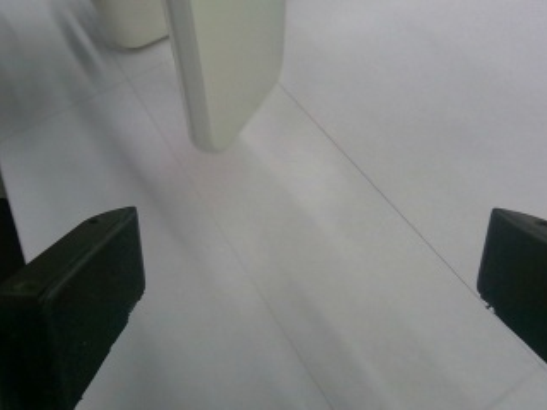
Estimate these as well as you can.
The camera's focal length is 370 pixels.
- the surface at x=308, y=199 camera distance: 22.6 cm.
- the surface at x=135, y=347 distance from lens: 19.3 cm.
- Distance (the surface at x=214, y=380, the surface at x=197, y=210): 9.7 cm.
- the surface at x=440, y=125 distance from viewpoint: 24.3 cm.
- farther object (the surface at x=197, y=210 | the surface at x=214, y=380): The surface at x=197, y=210.
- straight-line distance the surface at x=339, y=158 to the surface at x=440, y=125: 7.1 cm.
